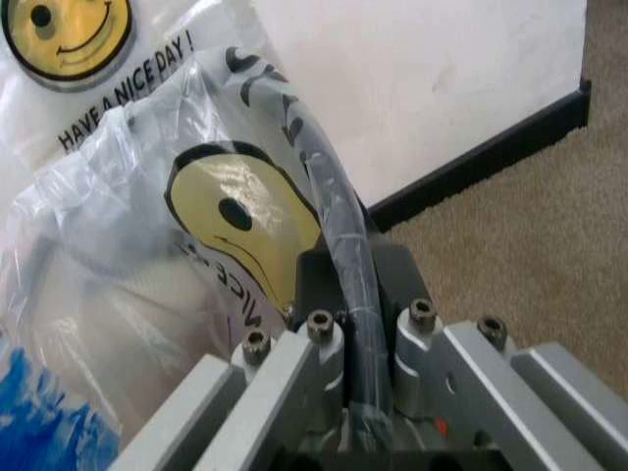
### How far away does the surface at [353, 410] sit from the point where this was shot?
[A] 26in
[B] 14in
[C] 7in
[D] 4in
D

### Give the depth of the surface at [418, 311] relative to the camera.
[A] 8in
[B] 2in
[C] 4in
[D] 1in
C

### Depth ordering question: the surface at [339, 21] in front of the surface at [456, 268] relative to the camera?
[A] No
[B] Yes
B

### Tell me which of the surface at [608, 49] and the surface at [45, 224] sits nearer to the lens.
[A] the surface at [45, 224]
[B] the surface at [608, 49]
A

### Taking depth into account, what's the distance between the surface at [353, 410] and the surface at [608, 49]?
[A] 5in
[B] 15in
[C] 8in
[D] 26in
D

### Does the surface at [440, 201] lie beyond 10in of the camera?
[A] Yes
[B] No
A

